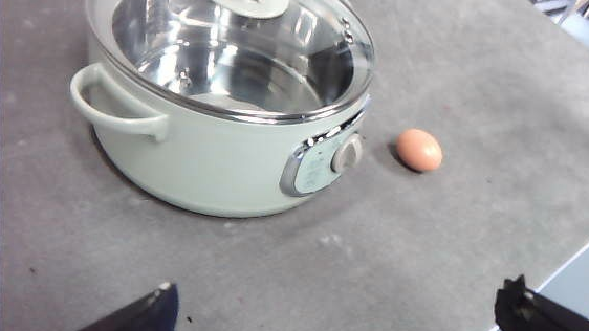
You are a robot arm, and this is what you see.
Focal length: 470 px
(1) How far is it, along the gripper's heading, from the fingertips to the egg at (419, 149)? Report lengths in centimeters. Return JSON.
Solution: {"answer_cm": 41.8}
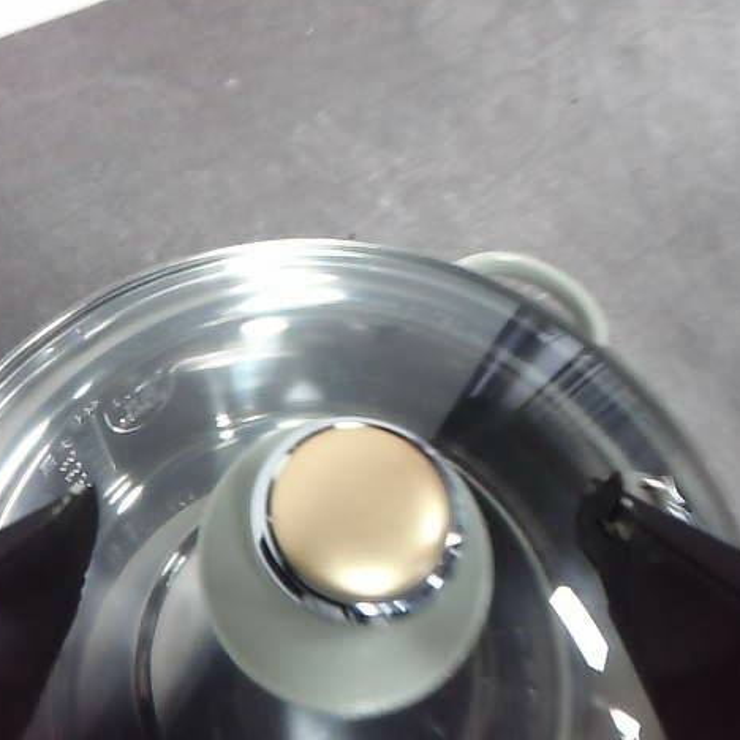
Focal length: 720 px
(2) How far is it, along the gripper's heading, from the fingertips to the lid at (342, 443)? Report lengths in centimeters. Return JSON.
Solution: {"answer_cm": 3.3}
